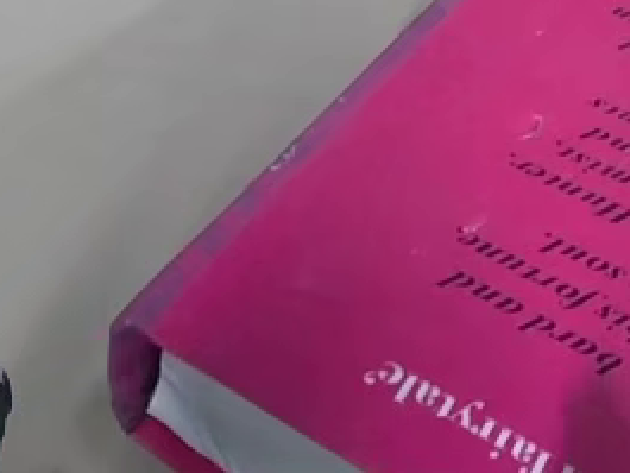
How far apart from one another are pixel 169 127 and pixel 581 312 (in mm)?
122

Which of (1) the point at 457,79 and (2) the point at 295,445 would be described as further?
(1) the point at 457,79

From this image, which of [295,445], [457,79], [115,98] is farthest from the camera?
[115,98]

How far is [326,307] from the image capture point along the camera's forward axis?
115mm

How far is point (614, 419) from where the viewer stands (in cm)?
11.3

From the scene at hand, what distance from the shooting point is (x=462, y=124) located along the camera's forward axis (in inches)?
5.52

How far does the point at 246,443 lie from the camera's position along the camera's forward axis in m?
0.11

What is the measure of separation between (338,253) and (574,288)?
3.1cm

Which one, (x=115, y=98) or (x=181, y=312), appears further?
(x=115, y=98)

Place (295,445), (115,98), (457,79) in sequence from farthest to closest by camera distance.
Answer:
(115,98)
(457,79)
(295,445)

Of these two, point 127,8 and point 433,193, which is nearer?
point 433,193

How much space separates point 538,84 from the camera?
14.9 cm

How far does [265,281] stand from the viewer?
116 mm

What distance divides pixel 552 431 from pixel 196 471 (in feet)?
0.15

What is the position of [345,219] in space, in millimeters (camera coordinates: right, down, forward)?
(4, -2, 125)

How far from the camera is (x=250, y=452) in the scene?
114 mm

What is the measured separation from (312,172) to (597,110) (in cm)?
4.8

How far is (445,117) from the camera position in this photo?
0.14 metres

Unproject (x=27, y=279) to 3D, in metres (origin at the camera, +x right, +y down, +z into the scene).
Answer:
(-0.056, 0.008, 0.180)

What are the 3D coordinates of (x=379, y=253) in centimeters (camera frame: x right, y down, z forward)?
(0.8, 0.2, 12.2)

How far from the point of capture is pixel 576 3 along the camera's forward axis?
165 millimetres

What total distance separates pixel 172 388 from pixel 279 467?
0.02 m
